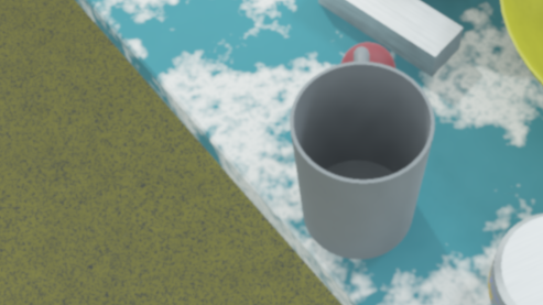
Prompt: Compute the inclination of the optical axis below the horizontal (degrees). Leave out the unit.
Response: 59

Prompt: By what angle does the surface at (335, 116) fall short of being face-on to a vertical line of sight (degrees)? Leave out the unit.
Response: 88

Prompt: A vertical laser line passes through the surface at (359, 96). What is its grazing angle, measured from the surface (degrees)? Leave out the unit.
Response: 2

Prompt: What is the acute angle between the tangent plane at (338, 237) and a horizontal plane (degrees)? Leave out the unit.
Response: 88

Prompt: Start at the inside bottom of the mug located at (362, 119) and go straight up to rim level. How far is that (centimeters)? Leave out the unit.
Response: 10.6

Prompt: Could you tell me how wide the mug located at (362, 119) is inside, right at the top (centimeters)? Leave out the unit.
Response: 8.0

